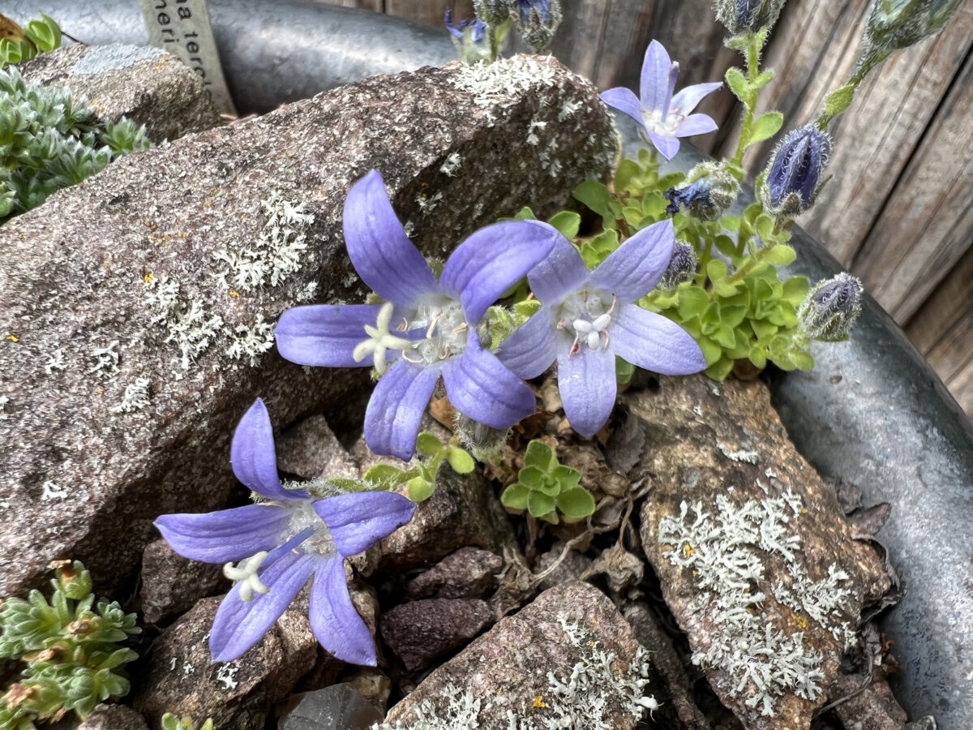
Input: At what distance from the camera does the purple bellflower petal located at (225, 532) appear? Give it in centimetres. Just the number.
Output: 16.1
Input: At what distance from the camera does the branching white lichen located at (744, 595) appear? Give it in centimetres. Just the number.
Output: 18.5
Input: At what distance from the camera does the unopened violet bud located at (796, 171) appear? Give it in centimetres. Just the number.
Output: 18.8
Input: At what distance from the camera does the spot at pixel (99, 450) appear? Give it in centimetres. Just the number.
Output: 17.9
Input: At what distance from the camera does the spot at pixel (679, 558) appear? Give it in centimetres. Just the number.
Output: 19.0
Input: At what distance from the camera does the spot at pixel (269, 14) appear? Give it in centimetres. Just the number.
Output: 26.5
